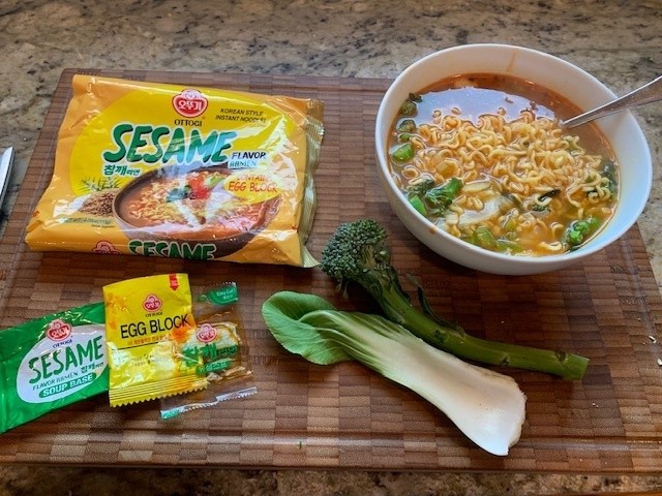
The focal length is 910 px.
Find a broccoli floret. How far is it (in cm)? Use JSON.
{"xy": [385, 287], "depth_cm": 55.4}
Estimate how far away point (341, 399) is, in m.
0.535
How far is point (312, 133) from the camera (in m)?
0.634
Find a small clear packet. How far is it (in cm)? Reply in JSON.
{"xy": [215, 352], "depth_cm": 54.6}
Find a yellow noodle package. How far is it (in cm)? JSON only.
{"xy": [181, 174], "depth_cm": 60.2}
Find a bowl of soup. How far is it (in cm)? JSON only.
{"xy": [509, 159], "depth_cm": 59.7}
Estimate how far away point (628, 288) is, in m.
0.586
